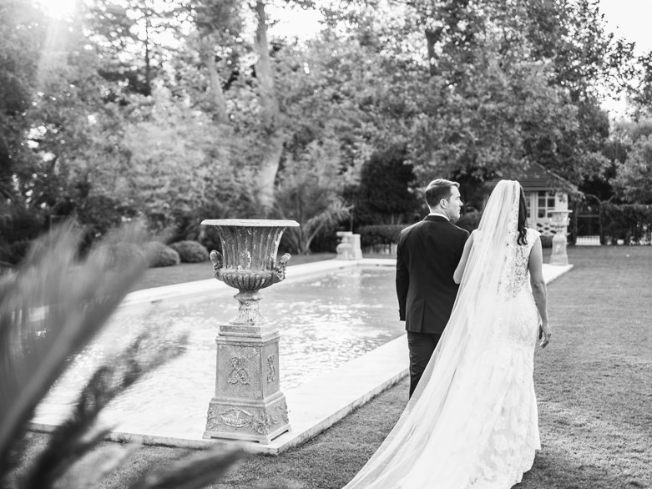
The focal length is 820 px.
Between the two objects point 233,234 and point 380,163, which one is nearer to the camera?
point 233,234

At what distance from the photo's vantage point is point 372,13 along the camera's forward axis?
3081 cm

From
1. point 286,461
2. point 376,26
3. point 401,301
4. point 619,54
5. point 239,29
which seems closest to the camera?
point 286,461

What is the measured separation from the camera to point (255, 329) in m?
6.47

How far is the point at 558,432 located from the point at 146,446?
3.25 metres

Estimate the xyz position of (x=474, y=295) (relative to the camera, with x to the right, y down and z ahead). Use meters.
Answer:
(1.07, 0.37, 5.95)

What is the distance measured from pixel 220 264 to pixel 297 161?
2703cm

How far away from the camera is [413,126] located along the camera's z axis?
2954 cm

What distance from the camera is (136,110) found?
2581 cm

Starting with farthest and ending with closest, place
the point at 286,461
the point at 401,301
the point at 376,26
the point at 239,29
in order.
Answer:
the point at 376,26, the point at 239,29, the point at 401,301, the point at 286,461

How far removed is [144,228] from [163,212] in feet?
86.3

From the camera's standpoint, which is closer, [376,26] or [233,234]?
[233,234]

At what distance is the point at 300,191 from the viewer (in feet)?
99.0

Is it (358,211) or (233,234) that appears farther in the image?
(358,211)

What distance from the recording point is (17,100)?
18.1 m

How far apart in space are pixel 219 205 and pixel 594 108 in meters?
18.5

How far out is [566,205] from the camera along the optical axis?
3732 centimetres

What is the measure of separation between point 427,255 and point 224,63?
2719cm

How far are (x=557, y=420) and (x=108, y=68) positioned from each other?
20622 mm

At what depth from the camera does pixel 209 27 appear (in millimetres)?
24455

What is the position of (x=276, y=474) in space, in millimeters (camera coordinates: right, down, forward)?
(-332, 1545, 5445)

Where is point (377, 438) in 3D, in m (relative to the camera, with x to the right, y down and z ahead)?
(0.40, 1.51, 6.37)

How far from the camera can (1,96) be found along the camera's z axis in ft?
57.7
